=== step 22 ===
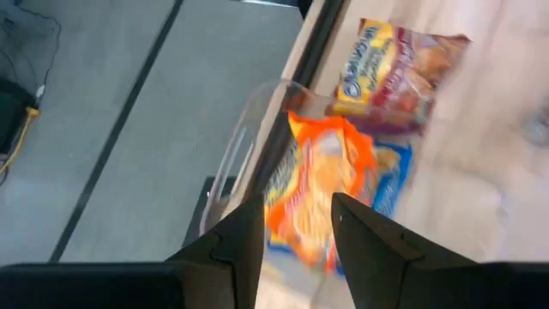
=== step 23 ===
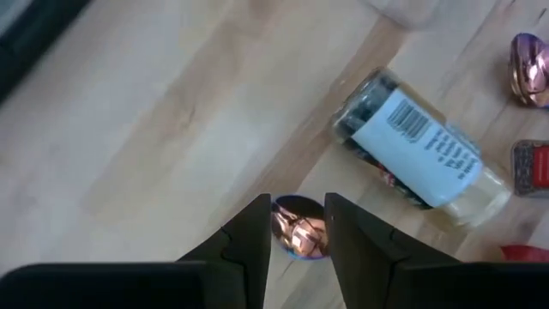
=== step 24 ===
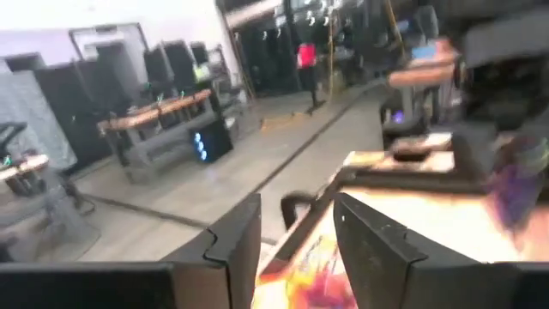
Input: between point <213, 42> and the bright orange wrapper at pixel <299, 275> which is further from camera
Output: point <213, 42>
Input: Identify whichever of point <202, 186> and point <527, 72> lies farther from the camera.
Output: point <202, 186>
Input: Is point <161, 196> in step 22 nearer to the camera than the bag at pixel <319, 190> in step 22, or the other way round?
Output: the bag at pixel <319, 190> in step 22
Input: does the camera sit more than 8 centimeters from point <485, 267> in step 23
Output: nope
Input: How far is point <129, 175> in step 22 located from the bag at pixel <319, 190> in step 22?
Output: 158.9 centimeters
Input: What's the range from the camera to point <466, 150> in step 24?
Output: 22.5 centimeters
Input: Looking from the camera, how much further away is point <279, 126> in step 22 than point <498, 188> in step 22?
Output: 7.5 centimeters
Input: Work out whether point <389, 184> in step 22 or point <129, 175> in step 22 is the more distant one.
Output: point <129, 175> in step 22
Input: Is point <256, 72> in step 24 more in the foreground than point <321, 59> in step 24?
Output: nope
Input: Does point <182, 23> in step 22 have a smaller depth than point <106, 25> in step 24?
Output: yep
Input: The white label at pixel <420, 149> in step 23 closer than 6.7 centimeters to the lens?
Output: nope
